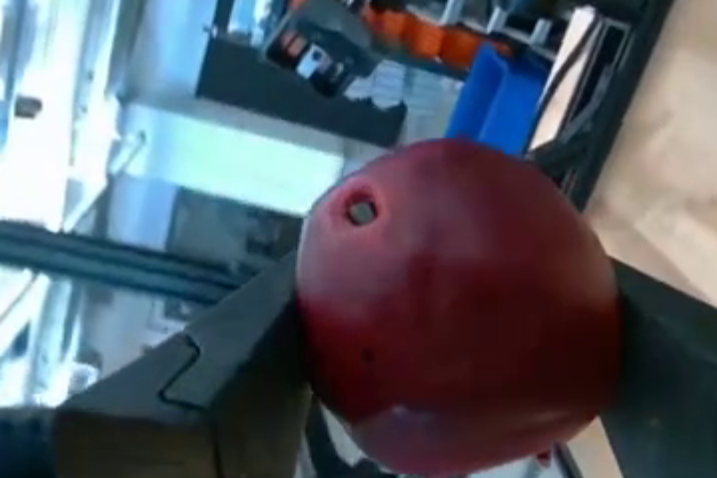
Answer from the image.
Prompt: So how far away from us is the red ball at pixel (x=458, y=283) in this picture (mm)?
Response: 78 millimetres

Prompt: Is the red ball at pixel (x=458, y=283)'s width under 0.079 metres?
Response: yep

